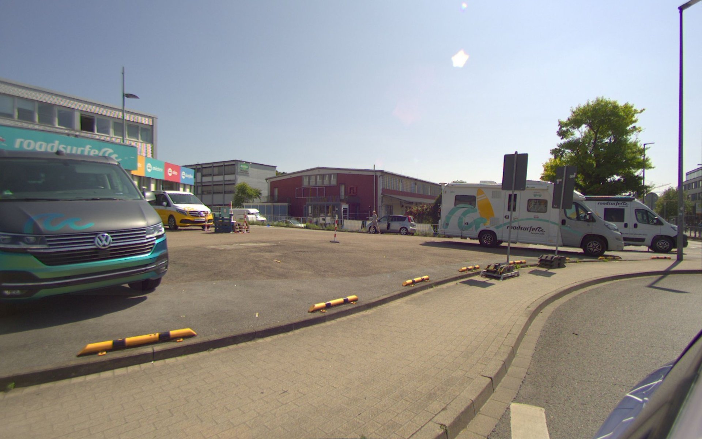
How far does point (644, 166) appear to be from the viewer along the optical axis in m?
37.9

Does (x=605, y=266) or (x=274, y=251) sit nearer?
(x=274, y=251)

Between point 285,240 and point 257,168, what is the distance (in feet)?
202

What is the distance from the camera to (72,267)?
4.02m

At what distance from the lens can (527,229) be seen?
48.2 ft

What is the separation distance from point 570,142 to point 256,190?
43.7 m

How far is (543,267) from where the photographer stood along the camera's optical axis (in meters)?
10.4

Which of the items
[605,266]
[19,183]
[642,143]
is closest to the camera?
[19,183]

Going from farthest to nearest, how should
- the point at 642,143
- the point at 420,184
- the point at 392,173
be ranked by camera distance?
the point at 420,184, the point at 392,173, the point at 642,143

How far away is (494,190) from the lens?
50.4ft

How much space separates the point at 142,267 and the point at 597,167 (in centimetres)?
4340

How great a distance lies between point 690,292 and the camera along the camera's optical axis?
7.74 meters

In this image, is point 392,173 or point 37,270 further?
point 392,173

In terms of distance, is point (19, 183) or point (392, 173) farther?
point (392, 173)

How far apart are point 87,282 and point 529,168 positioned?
908 centimetres

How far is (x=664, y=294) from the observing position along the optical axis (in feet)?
24.6

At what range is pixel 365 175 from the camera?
51013 millimetres

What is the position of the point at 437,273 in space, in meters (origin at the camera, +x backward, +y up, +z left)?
(-8.00, -1.24, -2.01)

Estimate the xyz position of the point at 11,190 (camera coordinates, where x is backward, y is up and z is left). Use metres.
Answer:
(-5.21, 0.34, 4.81)

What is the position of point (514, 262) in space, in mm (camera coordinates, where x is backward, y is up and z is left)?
(-10424, -1299, -4849)

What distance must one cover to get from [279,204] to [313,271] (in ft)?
161

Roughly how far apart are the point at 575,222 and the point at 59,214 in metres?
15.5

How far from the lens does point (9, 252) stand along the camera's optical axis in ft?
12.5
